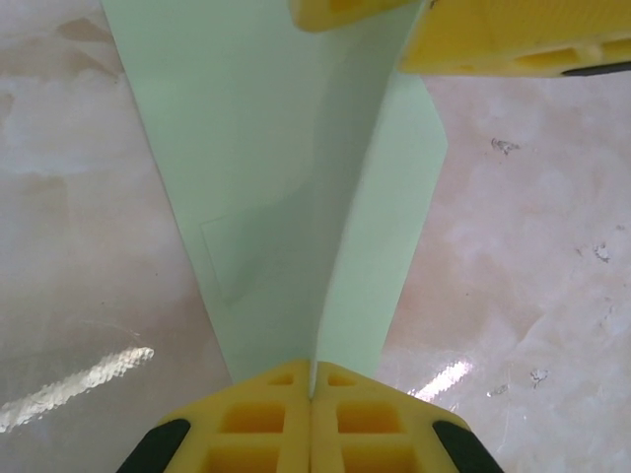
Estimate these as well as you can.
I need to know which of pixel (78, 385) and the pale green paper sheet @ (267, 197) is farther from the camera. The more distant is the pale green paper sheet @ (267, 197).
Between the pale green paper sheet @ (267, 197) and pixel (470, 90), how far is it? About 90 mm, straight-line.
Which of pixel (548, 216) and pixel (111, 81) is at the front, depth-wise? The closer one is pixel (111, 81).
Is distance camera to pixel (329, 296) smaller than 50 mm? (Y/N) N
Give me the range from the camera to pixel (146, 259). That's 104 mm.
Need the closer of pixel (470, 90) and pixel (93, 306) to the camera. Pixel (93, 306) is closer to the camera.
